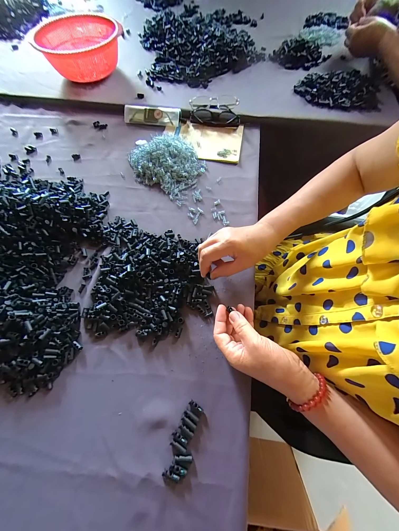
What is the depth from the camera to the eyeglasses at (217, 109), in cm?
54.7
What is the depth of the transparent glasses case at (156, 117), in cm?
55.0
